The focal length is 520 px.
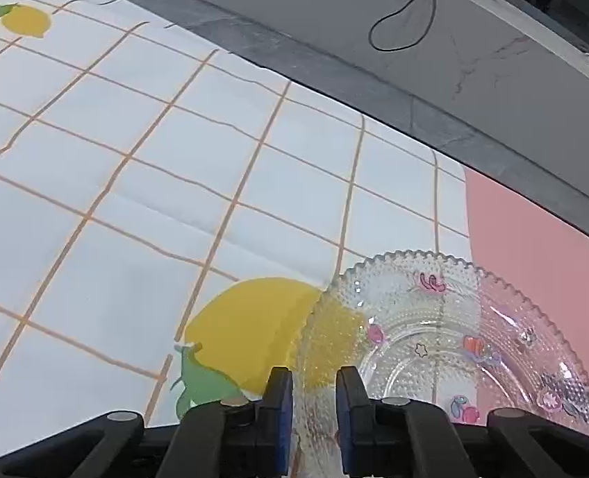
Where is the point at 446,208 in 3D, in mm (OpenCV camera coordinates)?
(85, -17, 280)

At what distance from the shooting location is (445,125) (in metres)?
1.26

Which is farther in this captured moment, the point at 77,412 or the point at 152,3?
the point at 152,3

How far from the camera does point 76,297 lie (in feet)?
0.54

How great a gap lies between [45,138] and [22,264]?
67mm

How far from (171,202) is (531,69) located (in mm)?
1220

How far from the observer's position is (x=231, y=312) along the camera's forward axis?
18.5 cm

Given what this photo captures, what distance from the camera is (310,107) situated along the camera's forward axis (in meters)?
0.29

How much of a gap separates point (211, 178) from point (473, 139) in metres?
1.19

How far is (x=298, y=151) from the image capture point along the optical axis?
0.859 ft

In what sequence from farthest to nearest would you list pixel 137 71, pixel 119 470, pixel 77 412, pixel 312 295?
pixel 137 71, pixel 312 295, pixel 77 412, pixel 119 470

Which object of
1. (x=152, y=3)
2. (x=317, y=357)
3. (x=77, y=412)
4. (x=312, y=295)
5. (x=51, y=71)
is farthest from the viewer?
(x=152, y=3)

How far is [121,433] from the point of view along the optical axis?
87mm

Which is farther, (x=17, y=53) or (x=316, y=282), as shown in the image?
(x=17, y=53)

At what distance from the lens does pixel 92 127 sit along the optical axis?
21.9 cm

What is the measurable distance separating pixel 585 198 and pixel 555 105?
0.33 m

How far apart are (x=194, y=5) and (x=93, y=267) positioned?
1.18 metres

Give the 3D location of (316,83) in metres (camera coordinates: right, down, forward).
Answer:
(0.047, -0.351, 1.136)

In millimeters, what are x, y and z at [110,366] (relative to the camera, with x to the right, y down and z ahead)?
(-59, 40, 154)

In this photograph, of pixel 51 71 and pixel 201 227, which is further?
pixel 51 71

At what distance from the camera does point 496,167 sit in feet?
4.02

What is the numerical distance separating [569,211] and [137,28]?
1.28m

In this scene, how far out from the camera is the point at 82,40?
259mm
